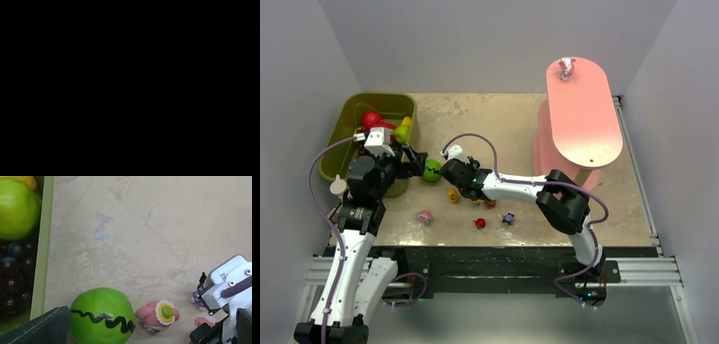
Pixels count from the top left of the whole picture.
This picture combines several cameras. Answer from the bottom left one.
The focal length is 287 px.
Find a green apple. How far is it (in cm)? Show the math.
Position in the image: (5, 208)
Edge pixels: (5, 177), (5, 240)
Apparent size = 240 - 177 = 63 px
True size ≈ 6.9 cm
Depth = focal length × true size / apparent size = 287 × 6.9 / 63 = 31.4 cm
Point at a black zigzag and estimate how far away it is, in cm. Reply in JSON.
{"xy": [97, 319], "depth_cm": 31.9}
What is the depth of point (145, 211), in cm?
51.8
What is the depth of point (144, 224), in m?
0.50
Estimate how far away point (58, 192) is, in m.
0.48
